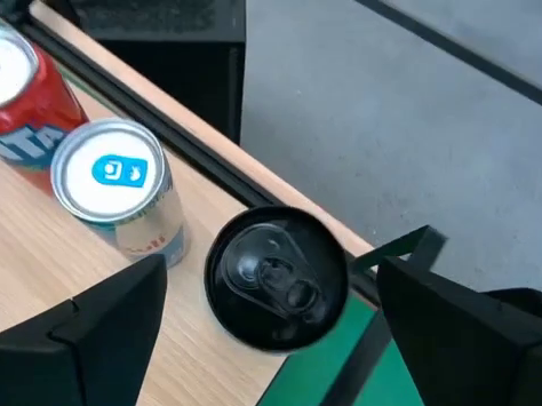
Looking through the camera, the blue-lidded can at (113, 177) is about 17.1 cm away.
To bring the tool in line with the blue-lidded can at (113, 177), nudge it left.
